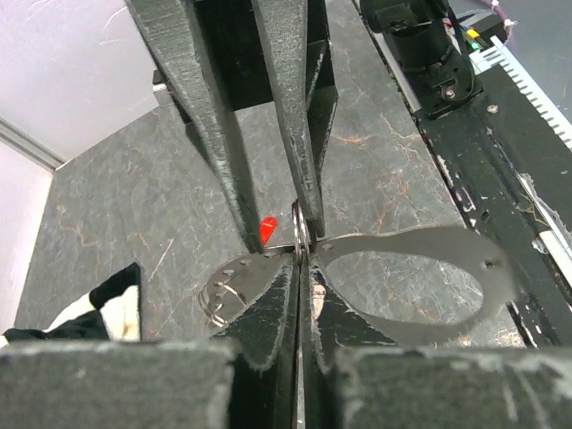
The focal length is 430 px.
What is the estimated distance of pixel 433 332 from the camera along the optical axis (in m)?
0.376

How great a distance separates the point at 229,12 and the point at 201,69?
0.134 ft

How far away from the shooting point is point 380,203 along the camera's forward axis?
480mm

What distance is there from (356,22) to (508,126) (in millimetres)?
334

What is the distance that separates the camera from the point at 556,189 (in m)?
0.385

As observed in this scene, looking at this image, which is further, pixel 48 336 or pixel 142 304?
pixel 142 304

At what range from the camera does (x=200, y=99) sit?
13.1 centimetres

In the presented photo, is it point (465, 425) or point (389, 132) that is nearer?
point (465, 425)

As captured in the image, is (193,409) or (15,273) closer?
(193,409)

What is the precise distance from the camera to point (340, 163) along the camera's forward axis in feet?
1.773

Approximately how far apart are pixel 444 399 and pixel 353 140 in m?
0.534

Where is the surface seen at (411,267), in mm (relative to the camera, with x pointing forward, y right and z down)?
(424, 125, 52)

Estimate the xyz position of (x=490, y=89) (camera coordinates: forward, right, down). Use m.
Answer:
(0.475, 0.232, -0.142)

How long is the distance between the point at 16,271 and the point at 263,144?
20.60 inches

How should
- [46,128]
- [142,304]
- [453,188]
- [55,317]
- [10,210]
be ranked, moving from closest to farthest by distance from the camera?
[453,188]
[142,304]
[55,317]
[10,210]
[46,128]

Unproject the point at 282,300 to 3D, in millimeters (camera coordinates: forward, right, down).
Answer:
(103, -1, 20)

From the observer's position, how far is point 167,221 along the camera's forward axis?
0.657 metres

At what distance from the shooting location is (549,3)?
496 millimetres

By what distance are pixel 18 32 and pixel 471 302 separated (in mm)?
829

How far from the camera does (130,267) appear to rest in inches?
24.74

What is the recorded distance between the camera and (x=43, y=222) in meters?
0.852

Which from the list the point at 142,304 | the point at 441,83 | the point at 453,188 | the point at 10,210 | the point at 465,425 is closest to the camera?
the point at 465,425

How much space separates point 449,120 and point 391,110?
0.080m
